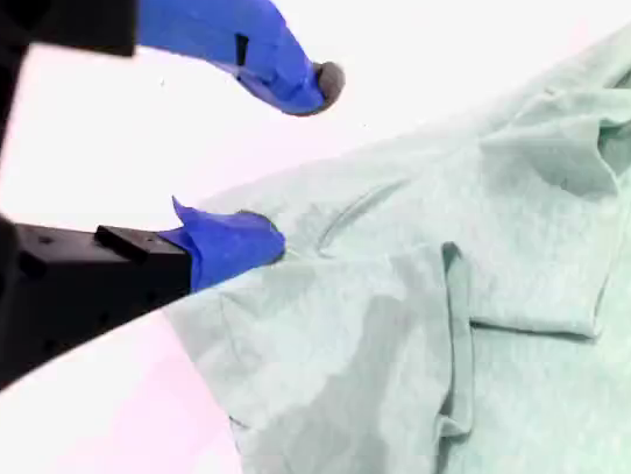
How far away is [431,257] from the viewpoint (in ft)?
0.474

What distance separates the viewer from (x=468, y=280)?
142 mm

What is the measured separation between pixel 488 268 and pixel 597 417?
4.7 centimetres

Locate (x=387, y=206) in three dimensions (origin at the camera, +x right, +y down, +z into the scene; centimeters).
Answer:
(2.4, -1.1, 16.8)

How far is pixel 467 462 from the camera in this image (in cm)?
12.9

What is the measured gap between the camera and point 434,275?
0.143 meters

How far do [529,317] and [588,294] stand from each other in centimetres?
1.5

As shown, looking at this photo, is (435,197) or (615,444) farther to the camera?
(435,197)

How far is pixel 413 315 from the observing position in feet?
0.476

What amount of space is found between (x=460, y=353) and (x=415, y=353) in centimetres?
1.3

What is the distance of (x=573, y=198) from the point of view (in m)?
0.137

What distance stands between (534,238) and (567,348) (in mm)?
33

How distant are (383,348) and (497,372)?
1.26 inches

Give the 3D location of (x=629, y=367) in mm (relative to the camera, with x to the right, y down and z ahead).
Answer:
(72, 33, 116)

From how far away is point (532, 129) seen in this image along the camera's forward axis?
143mm

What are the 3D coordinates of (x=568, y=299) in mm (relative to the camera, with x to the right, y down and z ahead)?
(63, 17, 125)

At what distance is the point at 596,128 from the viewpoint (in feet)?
0.427

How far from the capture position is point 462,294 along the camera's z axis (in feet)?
0.463

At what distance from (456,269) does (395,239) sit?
2.4 cm
